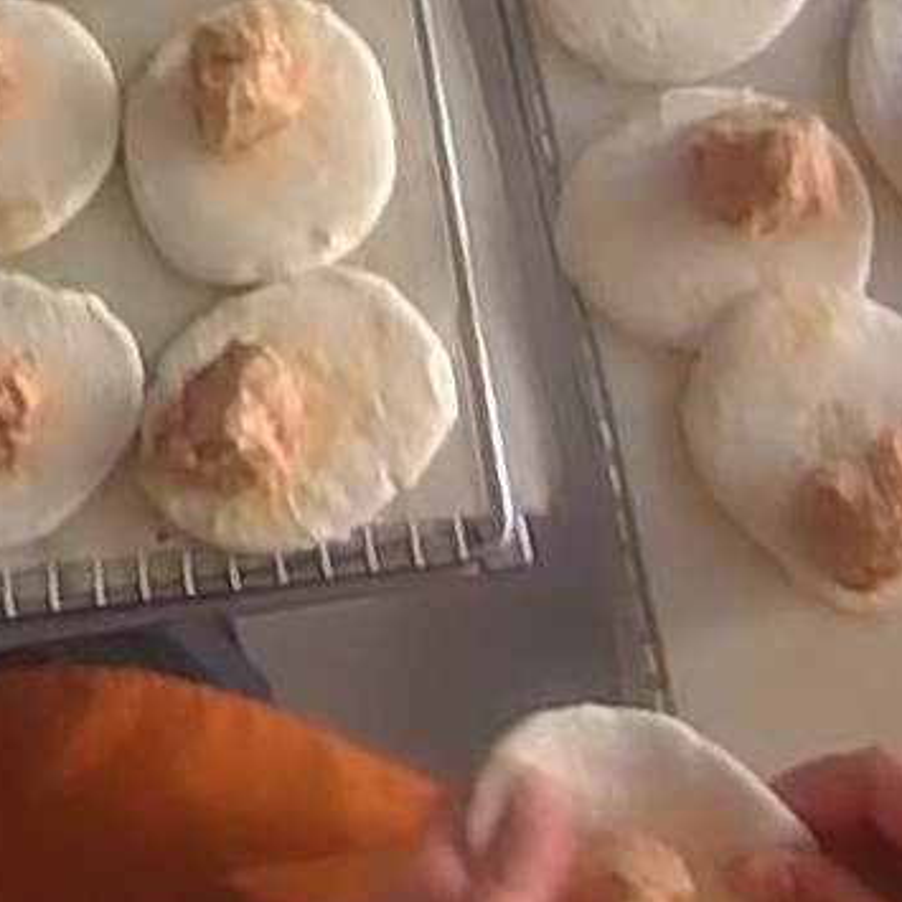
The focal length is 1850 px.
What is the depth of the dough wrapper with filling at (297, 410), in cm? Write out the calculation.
Edge pixels: (142, 414), (459, 414)
Real span ~ 9.7 cm
Span in the image = 459 - 142 = 317 px
Distance from the camera = focal length * real span / span in the image = 1850 * 9.7 / 317 = 56.6 cm
